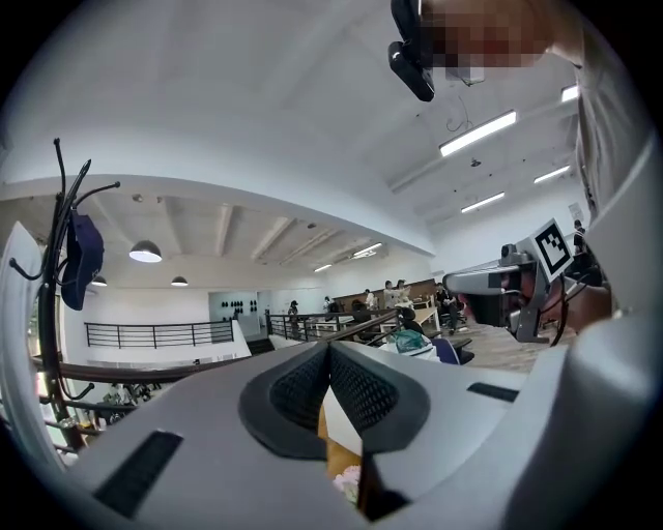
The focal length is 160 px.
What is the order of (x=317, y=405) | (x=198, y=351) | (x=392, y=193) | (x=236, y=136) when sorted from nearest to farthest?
(x=317, y=405) → (x=236, y=136) → (x=392, y=193) → (x=198, y=351)

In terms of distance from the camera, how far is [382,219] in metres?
2.324

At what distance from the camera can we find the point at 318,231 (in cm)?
467.8

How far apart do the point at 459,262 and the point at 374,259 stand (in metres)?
2.769

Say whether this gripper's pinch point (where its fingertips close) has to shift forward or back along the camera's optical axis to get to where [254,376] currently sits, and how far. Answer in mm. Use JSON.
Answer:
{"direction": "back", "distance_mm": 50}

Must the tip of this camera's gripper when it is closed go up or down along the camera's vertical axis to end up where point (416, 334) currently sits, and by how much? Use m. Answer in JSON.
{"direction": "down", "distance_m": 0.232}

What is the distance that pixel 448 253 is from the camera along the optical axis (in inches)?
157.45

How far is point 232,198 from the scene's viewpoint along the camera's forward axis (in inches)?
40.81

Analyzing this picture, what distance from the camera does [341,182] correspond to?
1.872m

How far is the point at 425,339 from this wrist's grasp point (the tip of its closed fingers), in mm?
621

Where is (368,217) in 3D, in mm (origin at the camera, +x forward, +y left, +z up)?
(2040, -535, 643)

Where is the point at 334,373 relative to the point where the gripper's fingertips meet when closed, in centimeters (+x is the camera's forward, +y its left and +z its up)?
(-1.5, 0.4, -2.2)

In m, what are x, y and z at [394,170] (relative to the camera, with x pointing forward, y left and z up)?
(2.659, -1.281, 1.866)

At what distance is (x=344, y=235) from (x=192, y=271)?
5194mm

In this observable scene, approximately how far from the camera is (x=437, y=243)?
4.233 meters

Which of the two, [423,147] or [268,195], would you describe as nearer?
[268,195]

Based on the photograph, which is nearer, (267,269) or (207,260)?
(207,260)

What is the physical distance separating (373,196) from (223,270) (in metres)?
5.327

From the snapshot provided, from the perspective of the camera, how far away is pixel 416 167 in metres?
2.557

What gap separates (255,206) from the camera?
1196 millimetres

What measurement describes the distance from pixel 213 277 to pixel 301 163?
5.091m

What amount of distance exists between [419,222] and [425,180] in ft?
4.011

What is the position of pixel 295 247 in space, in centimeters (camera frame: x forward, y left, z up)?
(546.7, 118.4, 60.8)

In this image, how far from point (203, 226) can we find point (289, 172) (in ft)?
11.500

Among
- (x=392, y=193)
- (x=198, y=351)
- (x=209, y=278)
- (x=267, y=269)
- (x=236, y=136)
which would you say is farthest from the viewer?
(x=267, y=269)

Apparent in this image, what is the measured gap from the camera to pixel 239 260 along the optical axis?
538.7 cm

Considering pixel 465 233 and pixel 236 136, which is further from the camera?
pixel 465 233
